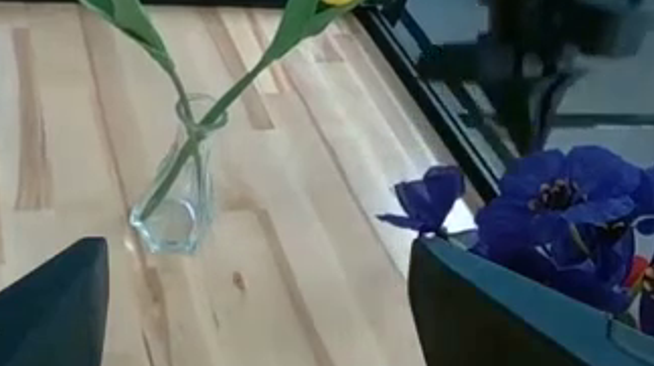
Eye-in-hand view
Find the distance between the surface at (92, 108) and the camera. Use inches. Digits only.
22.7

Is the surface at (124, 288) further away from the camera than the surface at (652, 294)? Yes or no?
Yes

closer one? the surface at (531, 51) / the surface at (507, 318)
surface at (507, 318)

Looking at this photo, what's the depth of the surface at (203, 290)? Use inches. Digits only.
19.5

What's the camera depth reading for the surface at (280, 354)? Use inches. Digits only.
19.0

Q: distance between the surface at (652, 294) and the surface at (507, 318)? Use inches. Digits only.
4.4

